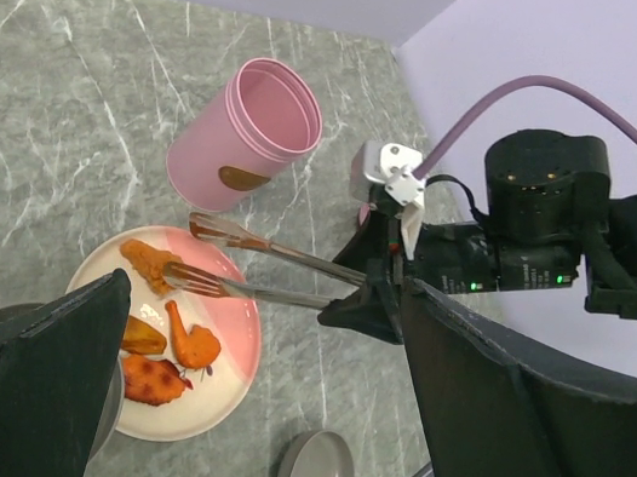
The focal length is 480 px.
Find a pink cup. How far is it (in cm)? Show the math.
Position in the image: (206, 166)
Edge pixels: (186, 199), (303, 83)
Size in the image = √((303 - 186)² + (199 - 83)²) = 165 px
Physical size ≈ 18.2 cm
Distance = focal length × physical size / size in the image = 480 × 18.2 / 165 = 52.9 cm
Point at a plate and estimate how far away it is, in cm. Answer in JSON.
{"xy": [217, 395], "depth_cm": 47.8}
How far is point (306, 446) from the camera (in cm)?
50.4
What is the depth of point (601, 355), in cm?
82.0
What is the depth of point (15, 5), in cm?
50.4
